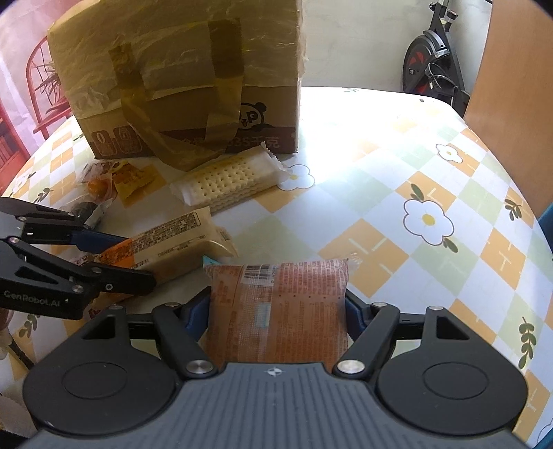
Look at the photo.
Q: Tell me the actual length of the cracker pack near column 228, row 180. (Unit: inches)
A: Looks like 4.1in.
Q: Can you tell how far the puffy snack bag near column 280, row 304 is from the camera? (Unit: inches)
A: Its depth is about 5.0in.
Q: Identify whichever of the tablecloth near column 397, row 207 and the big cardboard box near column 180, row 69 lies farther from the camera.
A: Farther: the tablecloth
